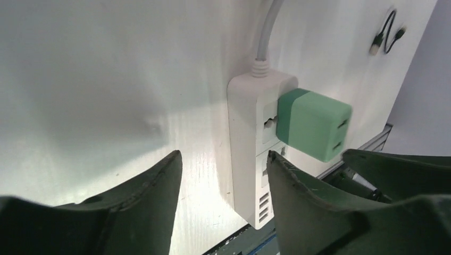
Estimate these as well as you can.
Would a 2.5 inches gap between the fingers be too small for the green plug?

No.

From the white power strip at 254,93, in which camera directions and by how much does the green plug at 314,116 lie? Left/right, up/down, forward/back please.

Right 1.5 inches; down 0.6 inches; back 0.2 inches.

